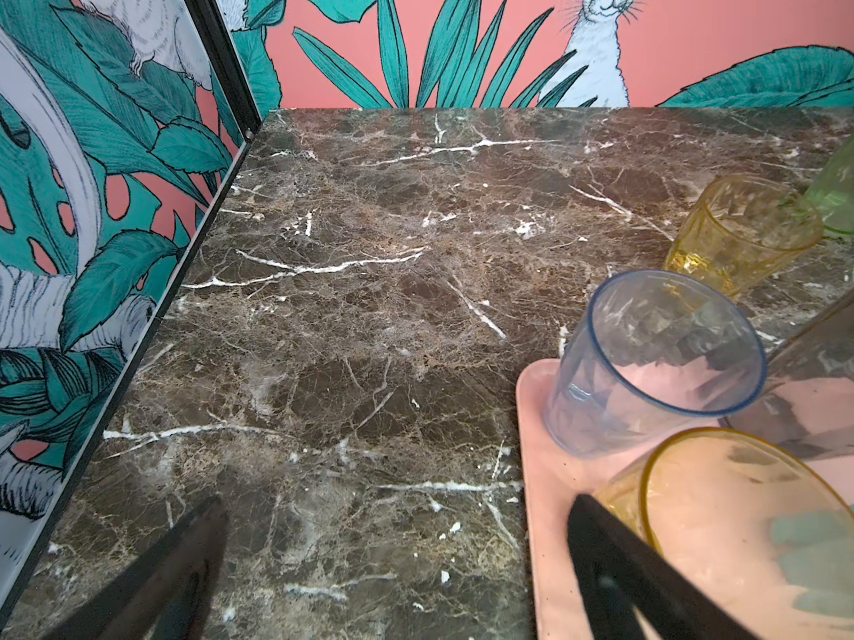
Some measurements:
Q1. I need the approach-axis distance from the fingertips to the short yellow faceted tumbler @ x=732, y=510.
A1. 2.3 inches

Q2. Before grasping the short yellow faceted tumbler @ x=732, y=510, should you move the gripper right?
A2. Yes

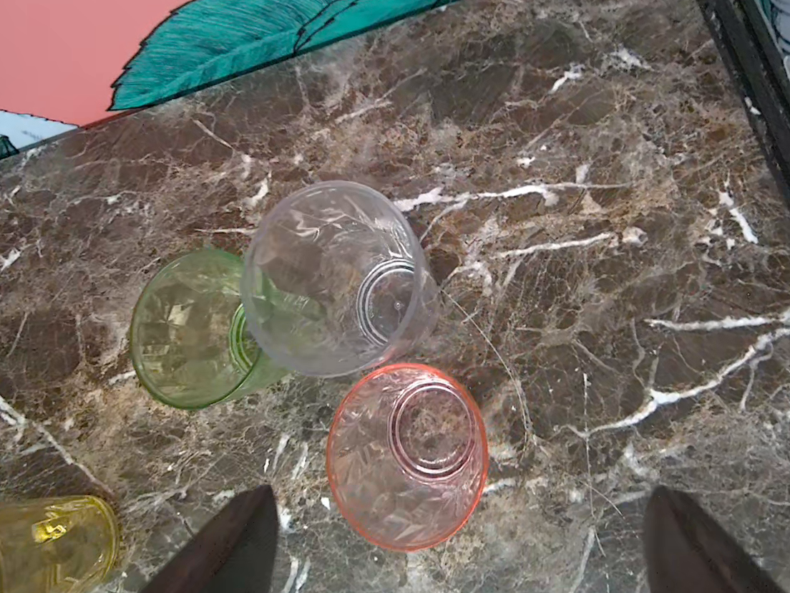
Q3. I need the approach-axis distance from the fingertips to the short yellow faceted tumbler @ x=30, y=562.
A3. 4.3 inches

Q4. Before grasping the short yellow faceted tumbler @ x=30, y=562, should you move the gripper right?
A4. No

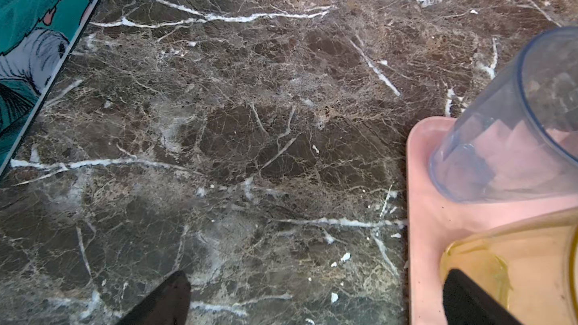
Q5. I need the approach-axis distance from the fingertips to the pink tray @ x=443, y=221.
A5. 4.8 inches

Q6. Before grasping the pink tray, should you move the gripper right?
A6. Yes

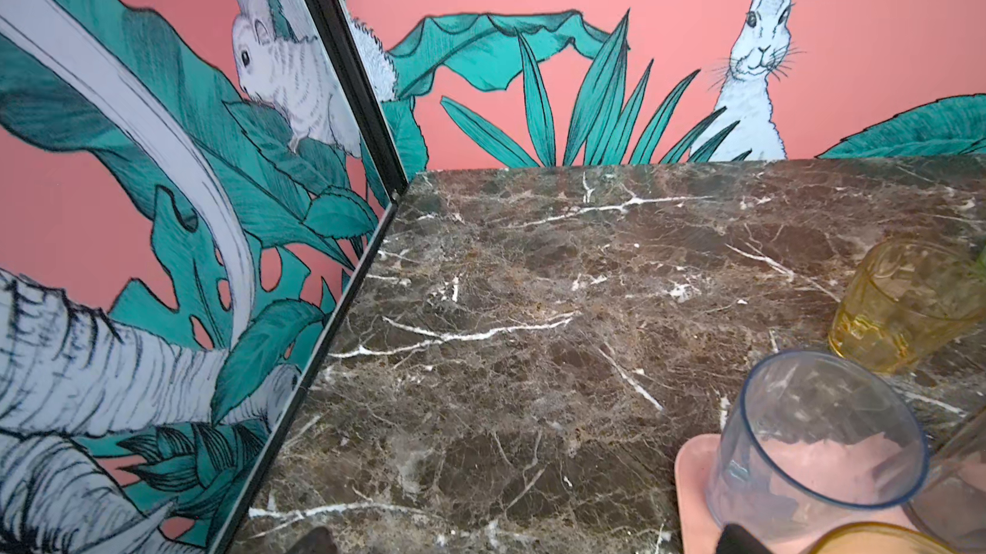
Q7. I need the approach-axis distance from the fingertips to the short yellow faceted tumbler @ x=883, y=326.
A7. 8.9 inches

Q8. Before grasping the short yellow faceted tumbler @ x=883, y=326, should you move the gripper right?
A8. Yes

